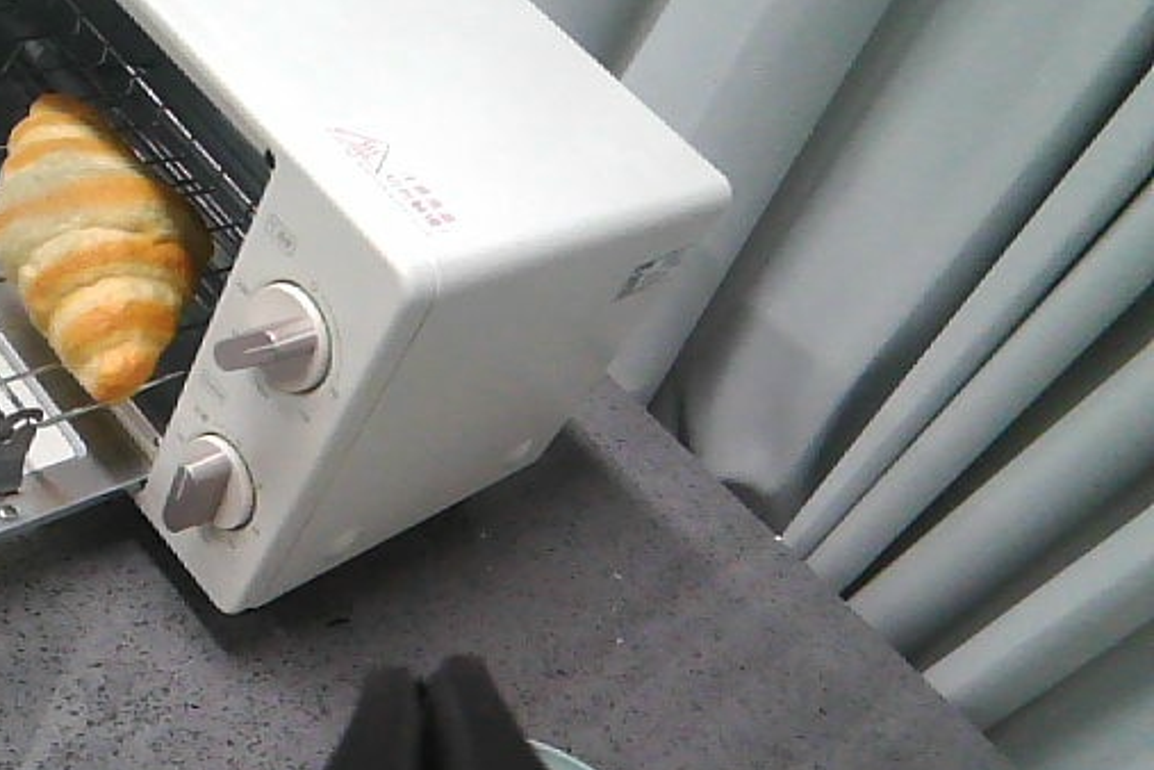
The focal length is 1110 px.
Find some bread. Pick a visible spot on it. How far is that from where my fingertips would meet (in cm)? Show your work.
Where the fingertips would meet: at (441, 748), depth ~ 11.7 cm
Bread: at (103, 251), depth ~ 40.3 cm
Forward = object depth - fingertip depth = 40.3 - 11.7 = 28.6 cm
Right of the fingertips ~ -12.0 cm
Down from the fingertips ~ -10.2 cm
Total distance = sqrt(forward**2 + right**2 + down**2) = sqrt(28.6**2 + (-12.0)**2 + (-10.2)**2) = 32.6 cm
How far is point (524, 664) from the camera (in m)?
0.528
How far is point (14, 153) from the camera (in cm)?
43.5
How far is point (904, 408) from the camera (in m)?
0.620
